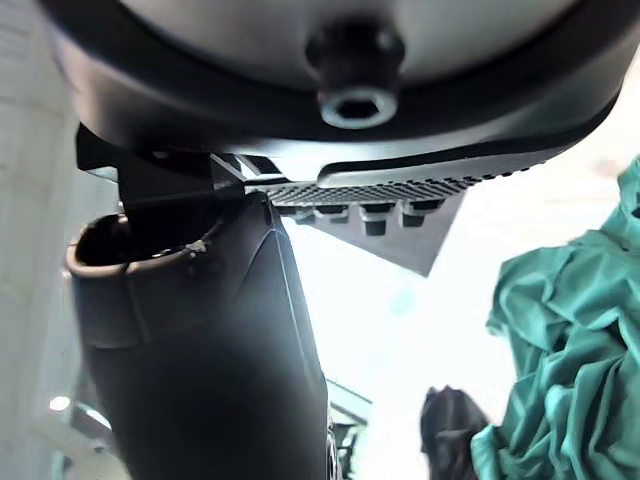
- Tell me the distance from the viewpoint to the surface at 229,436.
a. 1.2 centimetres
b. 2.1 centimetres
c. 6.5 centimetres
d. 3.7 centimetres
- c.
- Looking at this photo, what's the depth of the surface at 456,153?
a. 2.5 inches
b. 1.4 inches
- a.
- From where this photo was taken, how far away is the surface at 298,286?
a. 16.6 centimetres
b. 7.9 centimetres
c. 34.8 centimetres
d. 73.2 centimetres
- b.
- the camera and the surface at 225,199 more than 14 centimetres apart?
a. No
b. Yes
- a.
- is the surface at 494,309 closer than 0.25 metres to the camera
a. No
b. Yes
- a.
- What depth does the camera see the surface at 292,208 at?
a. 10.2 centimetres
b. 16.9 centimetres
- a.
